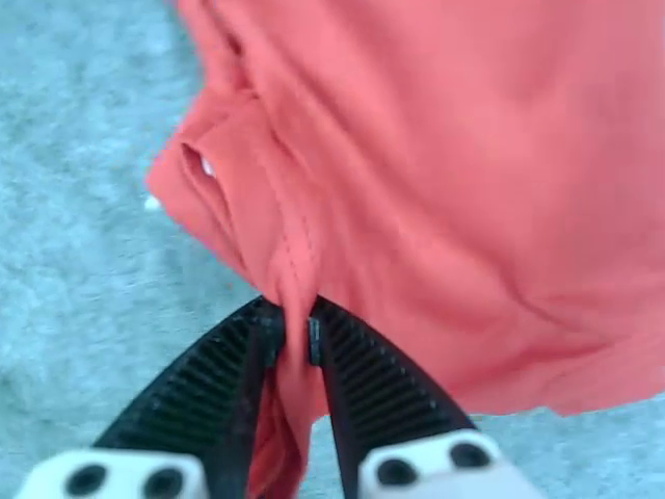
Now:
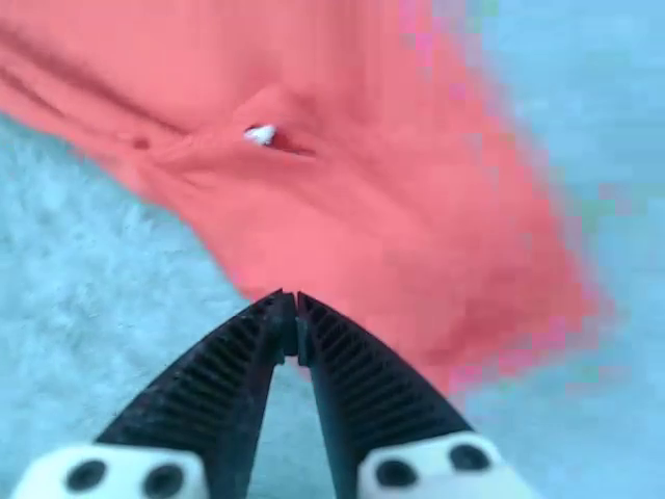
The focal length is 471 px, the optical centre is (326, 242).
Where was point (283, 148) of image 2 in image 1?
moved
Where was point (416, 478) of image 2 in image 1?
on the gripper
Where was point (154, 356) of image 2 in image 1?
[172, 258]
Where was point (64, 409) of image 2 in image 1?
[36, 285]
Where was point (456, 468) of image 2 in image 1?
on the gripper
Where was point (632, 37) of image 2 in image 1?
out of view
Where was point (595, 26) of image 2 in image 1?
out of view
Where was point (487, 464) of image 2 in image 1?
on the gripper
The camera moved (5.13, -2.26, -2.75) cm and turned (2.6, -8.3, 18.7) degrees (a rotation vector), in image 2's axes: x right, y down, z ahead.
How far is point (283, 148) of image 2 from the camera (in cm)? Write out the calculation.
Same point in image 1: it moved, so can't triangulate
Depth ≈ 17.8 cm
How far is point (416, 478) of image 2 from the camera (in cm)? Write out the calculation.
Same point in image 1: it moves with the camera, so can't triangulate
Depth ≈ 7.5 cm
